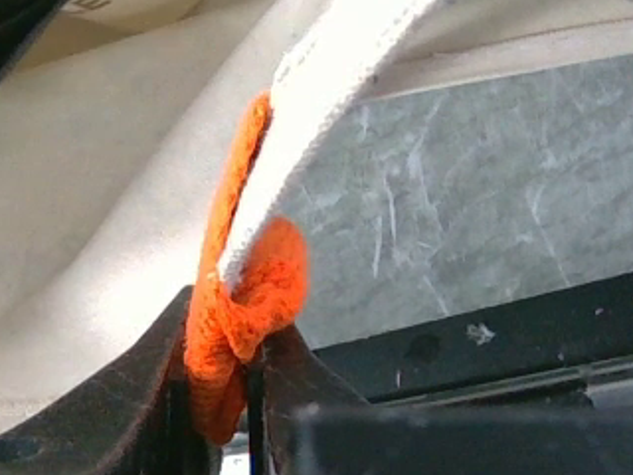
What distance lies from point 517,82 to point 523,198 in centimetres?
4.4

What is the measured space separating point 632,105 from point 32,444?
26.2cm

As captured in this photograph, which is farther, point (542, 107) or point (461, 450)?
point (542, 107)

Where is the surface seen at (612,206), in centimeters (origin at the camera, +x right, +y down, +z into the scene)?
(10.7, -1.1, 29.1)

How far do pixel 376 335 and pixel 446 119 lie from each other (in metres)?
0.093

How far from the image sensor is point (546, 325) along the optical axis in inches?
12.26

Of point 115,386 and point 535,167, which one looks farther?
point 535,167

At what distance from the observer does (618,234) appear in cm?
29.2

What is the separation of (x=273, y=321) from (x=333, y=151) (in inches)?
8.22

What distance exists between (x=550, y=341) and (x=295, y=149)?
232 millimetres

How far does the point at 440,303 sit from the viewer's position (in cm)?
31.3

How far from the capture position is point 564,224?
296 mm

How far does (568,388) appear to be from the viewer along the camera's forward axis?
12.11 inches

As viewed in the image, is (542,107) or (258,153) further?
(542,107)

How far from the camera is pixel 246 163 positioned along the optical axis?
112 mm

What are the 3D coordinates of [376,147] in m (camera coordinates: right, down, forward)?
(0.024, -0.036, 0.310)

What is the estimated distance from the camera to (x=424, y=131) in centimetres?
30.4

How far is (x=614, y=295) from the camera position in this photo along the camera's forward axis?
0.300 m

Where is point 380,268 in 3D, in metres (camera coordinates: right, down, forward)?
(0.025, 0.012, 0.317)

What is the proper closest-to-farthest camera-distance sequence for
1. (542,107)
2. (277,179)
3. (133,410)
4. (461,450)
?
(461,450)
(133,410)
(277,179)
(542,107)

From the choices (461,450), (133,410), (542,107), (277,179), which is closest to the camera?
(461,450)

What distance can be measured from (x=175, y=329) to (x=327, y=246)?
8.15 inches

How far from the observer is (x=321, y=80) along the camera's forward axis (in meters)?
0.107
